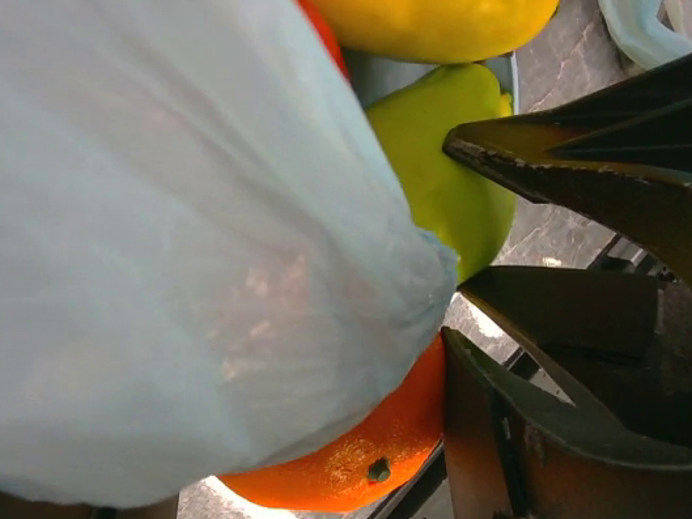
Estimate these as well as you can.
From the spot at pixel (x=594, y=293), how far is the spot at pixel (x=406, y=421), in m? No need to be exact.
~0.08 metres
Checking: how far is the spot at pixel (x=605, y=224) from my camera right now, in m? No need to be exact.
~0.11 metres
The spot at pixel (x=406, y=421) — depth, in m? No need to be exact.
~0.12 metres
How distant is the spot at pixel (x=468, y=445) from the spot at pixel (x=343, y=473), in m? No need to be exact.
~0.03 metres
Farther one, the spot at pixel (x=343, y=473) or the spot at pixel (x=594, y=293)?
the spot at pixel (x=594, y=293)
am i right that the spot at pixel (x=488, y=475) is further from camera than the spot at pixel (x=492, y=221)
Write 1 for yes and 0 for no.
0
